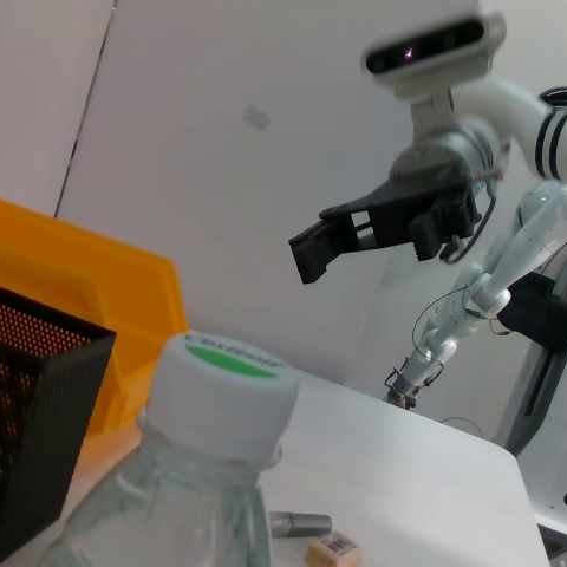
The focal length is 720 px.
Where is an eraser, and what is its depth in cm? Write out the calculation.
Location: (334, 549)
Edge pixels: (308, 549), (362, 549)
Size in pixels = 362 − 308 = 54 px
Physical size ≈ 3.4 cm
Depth = focal length × physical size / size in pixels = 720 × 3.4 / 54 = 45.3 cm
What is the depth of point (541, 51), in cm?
261.3
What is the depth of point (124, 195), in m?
0.889
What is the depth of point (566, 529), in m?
2.086
